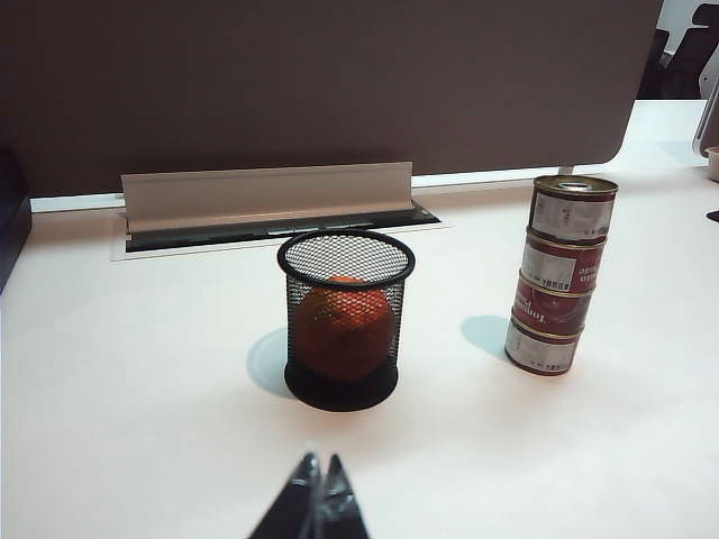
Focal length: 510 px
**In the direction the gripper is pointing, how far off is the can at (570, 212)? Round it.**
25 cm

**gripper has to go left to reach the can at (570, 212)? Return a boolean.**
False

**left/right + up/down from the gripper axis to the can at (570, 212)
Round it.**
Right 14 cm, down 5 cm

